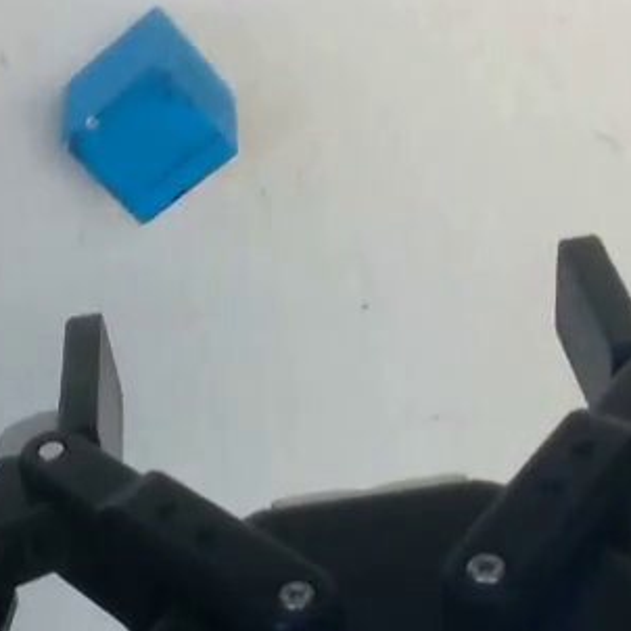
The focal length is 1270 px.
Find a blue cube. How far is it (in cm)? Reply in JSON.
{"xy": [151, 113], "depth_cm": 47.9}
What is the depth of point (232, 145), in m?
0.49
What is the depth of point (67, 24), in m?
0.51
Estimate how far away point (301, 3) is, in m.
0.50
